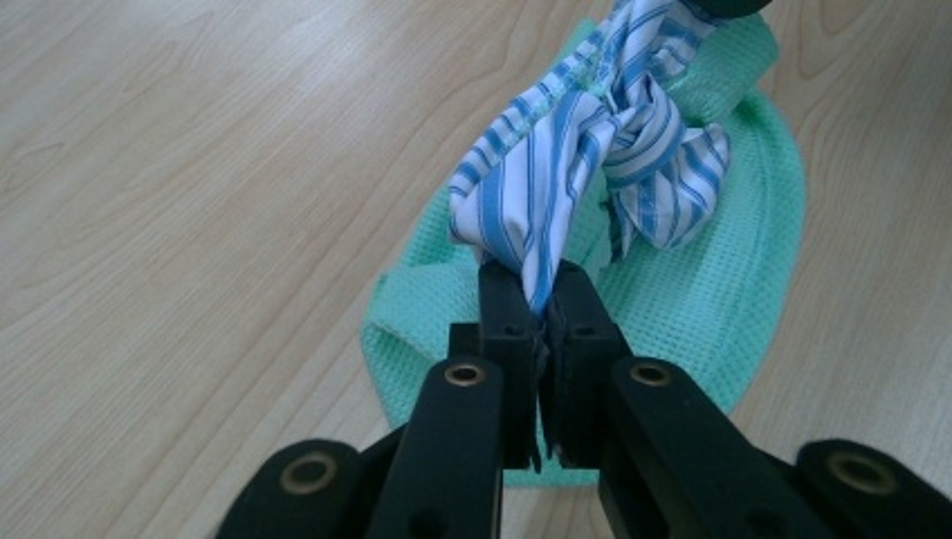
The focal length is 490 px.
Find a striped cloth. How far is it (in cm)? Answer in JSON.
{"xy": [596, 117], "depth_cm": 10.2}
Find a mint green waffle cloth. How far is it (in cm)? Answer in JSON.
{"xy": [692, 297], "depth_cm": 16.2}
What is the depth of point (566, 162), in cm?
9.5
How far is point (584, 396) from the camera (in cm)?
7.7
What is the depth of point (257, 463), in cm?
15.9
